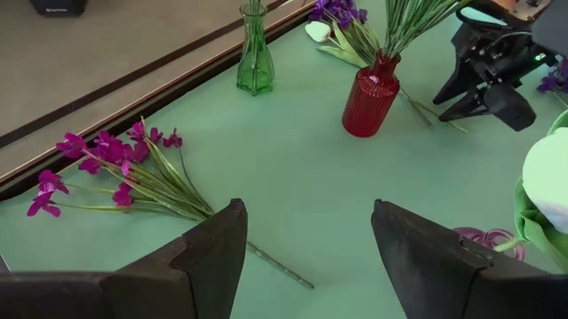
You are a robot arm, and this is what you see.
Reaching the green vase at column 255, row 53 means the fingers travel 6 cm to the left, 6 cm up and 35 cm forward.
